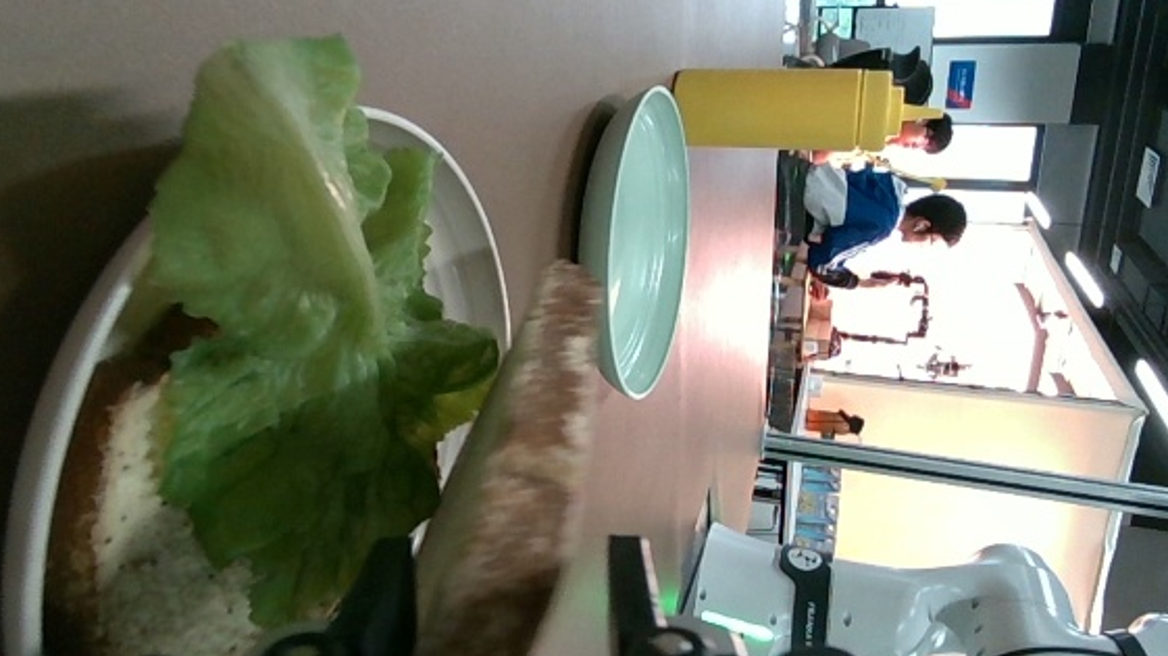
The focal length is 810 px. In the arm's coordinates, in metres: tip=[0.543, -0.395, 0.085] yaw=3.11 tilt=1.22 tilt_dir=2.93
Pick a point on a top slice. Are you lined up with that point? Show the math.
Top slice: pixel (519, 477)
Where the gripper would land if lowered vertically: (277, 527)
Error right in the picture ~ -0.002 m
Error up in the picture ~ 0.024 m
Picture right, in the arm's axes = (cos(yaw), sin(yaw)) = (cos(3.11), sin(3.11)) = (-1.000, 0.032)
Picture up, in the arm's axes = (-sin(yaw), cos(yaw)) = (-0.032, -1.000)
Move = error right * picture right + error up * picture up = -0.002 * (-1.000, 0.032) + 0.024 * (-0.032, -1.000) = (0.001, -0.024) m
Goal = tip + move = (0.543, -0.395) + (0.001, -0.024) = (0.544, -0.419) m
Distance to move = sqrt(0.001**2 + (-0.024)**2) = 0.024 m
Lined up (within 0.02 m)? 0.024 >= 0.02, so no
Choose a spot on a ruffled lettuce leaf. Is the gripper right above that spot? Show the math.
Ruffled lettuce leaf: pixel (290, 371)
Where the gripper would land if lowered vertically: (277, 527)
Error right in the picture ~ 0.012 m
Error up in the picture ~ 0.033 m
Picture right, in the arm's axes = (cos(yaw), sin(yaw)) = (cos(3.11), sin(3.11)) = (-1.000, 0.032)
Picture up, in the arm's axes = (-sin(yaw), cos(yaw)) = (-0.032, -1.000)
Move = error right * picture right + error up * picture up = 0.012 * (-1.000, 0.032) + 0.033 * (-0.032, -1.000) = (-0.013, -0.033) m
Goal = tip + move = (0.543, -0.395) + (-0.013, -0.033) = (0.530, -0.428) m
Distance to move = sqrt((-0.013)**2 + (-0.033)**2) = 0.035 m
Lined up (within 0.02 m)? 0.035 >= 0.02, so no
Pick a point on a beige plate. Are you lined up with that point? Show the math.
Beige plate: pixel (477, 236)
Where the gripper would land if lowered vertically: (277, 527)
Error right in the picture ~ 0.126 m
Error up in the picture ~ 0.042 m
Picture right, in the arm's axes = (cos(yaw), sin(yaw)) = (cos(3.11), sin(3.11)) = (-1.000, 0.032)
Picture up, in the arm's axes = (-sin(yaw), cos(yaw)) = (-0.032, -1.000)
Move = error right * picture right + error up * picture up = 0.126 * (-1.000, 0.032) + 0.042 * (-0.032, -1.000) = (-0.127, -0.038) m
Goal = tip + move = (0.543, -0.395) + (-0.127, -0.038) = (0.416, -0.433) m
Distance to move = sqrt((-0.127)**2 + (-0.038)**2) = 0.133 m
Lined up (within 0.02 m)? 0.133 >= 0.02, so no
